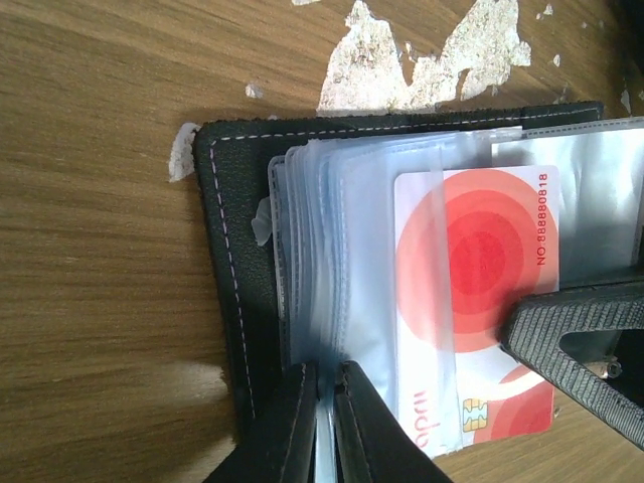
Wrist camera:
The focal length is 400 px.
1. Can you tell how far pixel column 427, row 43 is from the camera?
Roughly 4.3 in.
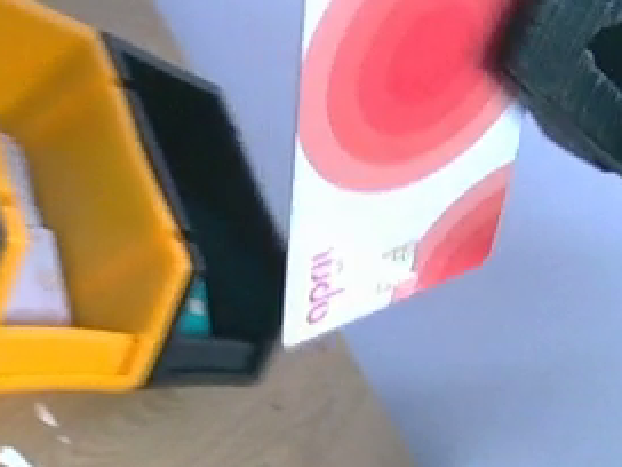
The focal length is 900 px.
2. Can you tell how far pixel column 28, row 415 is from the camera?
Roughly 15.3 in.
